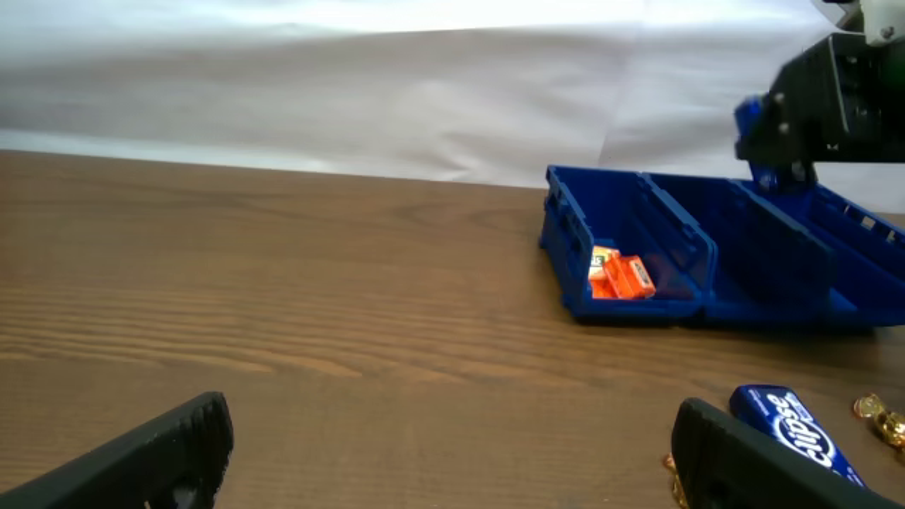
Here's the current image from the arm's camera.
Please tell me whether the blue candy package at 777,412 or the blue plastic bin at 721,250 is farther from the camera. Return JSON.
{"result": "blue plastic bin"}
